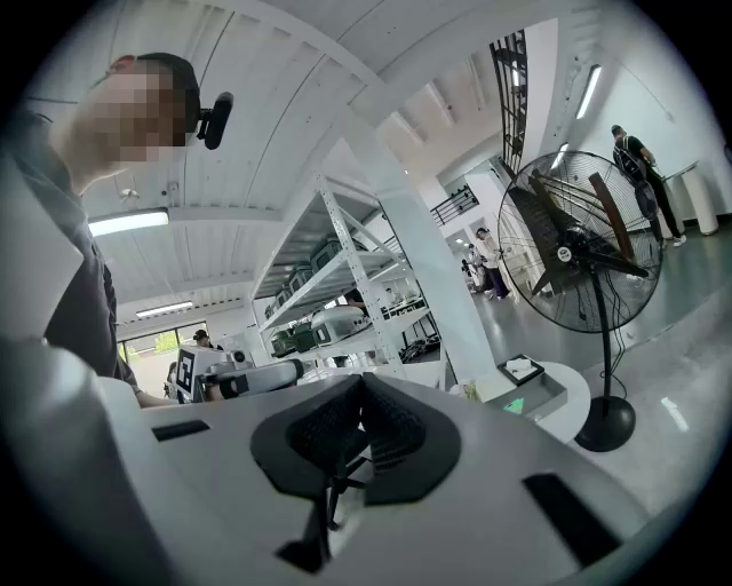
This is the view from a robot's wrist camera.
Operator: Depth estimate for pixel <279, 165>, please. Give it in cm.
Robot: 146 centimeters, roughly.
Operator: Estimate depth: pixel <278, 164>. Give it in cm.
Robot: Depth: 144 centimeters.
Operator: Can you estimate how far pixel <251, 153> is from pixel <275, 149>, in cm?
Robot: I'd say 23 centimeters.
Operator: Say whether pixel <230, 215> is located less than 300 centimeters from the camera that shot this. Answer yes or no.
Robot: yes
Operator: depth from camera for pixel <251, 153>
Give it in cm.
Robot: Its depth is about 118 centimeters.
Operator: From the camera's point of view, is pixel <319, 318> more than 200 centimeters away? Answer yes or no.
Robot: no
